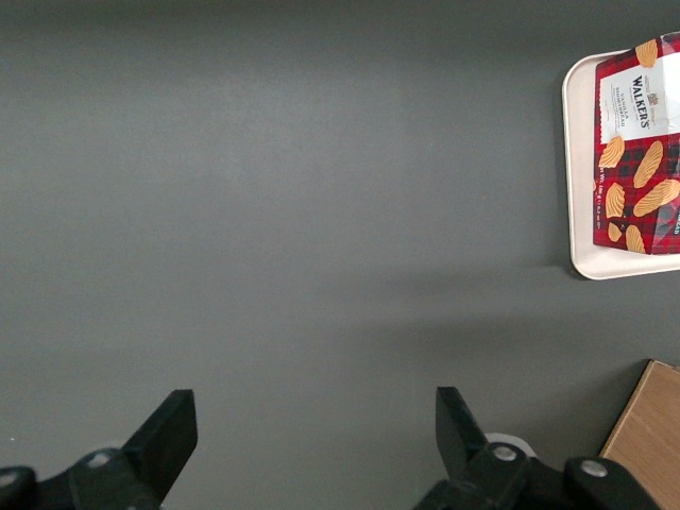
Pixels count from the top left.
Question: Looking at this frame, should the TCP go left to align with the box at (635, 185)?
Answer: Nope

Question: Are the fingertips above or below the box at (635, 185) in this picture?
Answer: Below

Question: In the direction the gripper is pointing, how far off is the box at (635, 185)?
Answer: 29.3 cm

